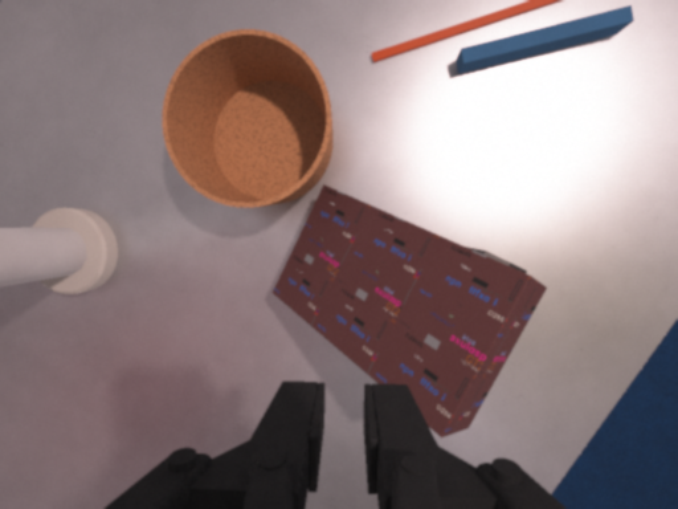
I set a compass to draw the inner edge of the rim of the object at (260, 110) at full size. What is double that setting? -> About 13.1 cm
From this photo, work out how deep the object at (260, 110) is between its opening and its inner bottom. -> About 7.4 cm
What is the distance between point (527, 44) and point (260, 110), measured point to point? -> About 25.0 cm
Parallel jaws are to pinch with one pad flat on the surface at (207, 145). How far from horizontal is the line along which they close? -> About 6 deg
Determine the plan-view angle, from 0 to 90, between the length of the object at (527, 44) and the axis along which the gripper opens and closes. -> About 13 deg
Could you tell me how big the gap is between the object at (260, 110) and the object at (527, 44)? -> About 12.7 cm
